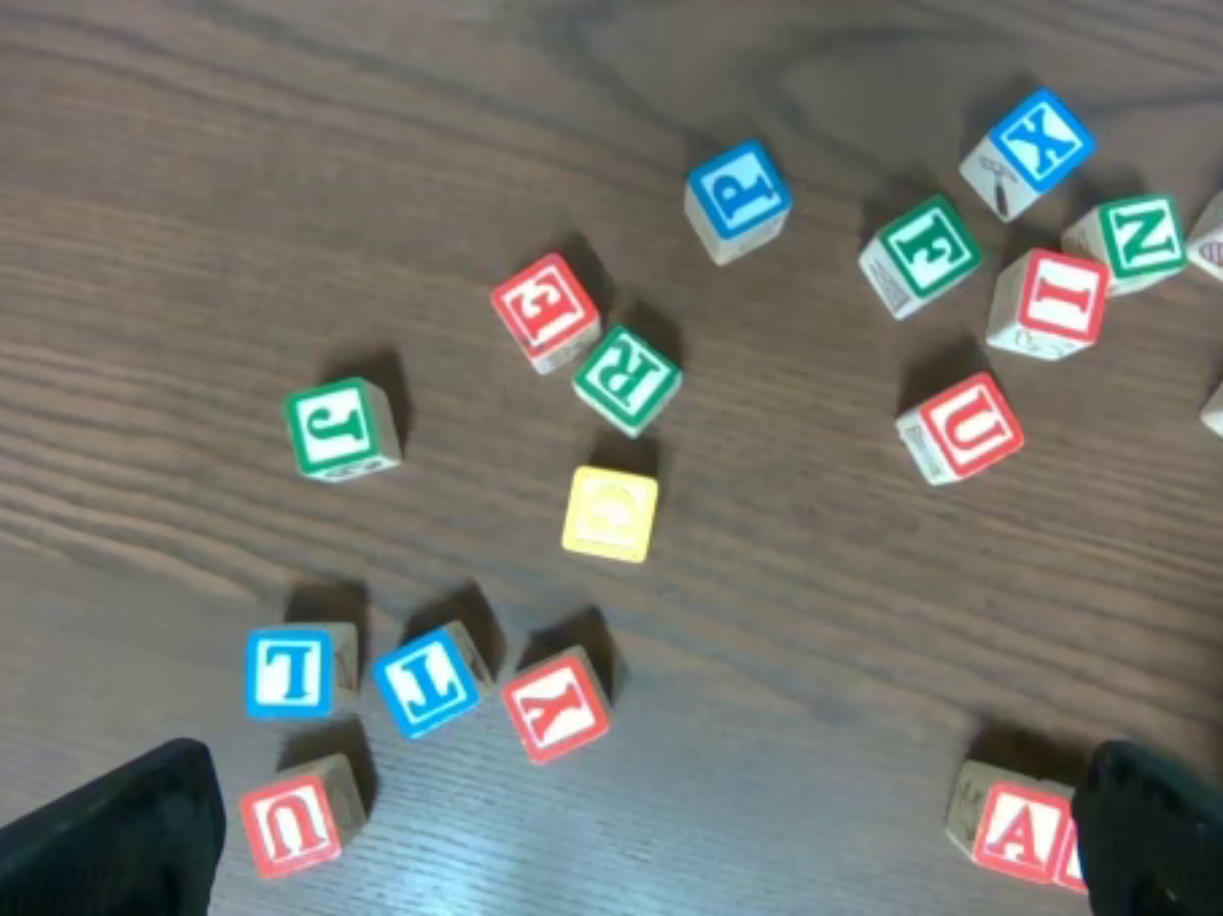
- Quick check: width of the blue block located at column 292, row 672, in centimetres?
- about 3.0 cm
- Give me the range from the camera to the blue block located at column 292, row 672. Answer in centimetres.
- about 30.9 cm
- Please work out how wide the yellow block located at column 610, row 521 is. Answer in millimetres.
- about 30 mm
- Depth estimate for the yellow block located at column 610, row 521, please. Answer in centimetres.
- about 31.4 cm
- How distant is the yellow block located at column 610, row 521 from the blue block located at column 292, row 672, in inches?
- about 4.9 in
